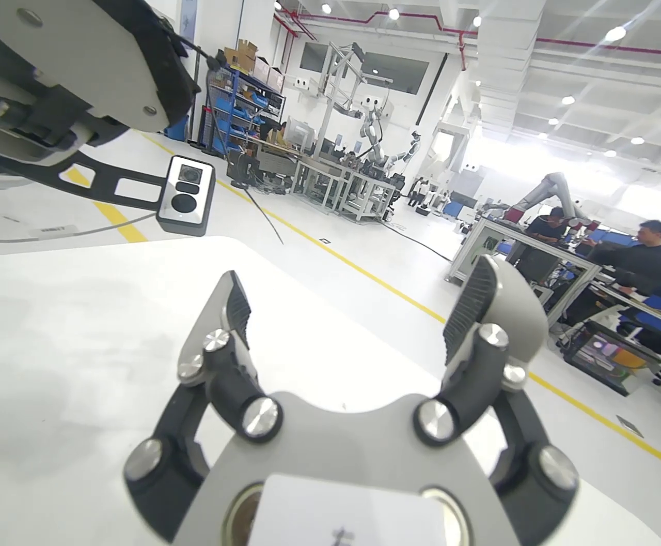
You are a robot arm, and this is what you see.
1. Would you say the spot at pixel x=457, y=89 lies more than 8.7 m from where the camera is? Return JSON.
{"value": false}
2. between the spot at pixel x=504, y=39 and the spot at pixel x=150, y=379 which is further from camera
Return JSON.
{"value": "spot at pixel x=504, y=39"}
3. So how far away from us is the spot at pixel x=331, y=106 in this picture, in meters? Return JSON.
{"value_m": 3.86}
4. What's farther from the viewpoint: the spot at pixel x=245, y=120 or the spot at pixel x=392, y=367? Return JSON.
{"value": "spot at pixel x=245, y=120"}
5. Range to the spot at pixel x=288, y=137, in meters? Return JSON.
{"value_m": 3.80}
